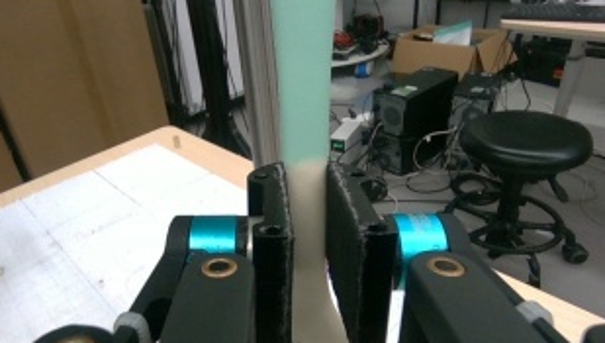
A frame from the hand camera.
ok so the point at column 185, row 122 and the point at column 47, row 273, which one is further away from the camera in this shot
The point at column 185, row 122.
How far is the point at column 22, row 28 from the point at column 376, row 95?
145 cm.
Do you think the point at column 177, row 132 or the point at column 22, row 28 is closer to the camera?
The point at column 177, row 132.
By what amount is the point at column 136, row 110 deeper than the point at column 53, row 298?
159 cm.
How far away from the viewer does the point at column 376, row 95 sit?
174 cm.
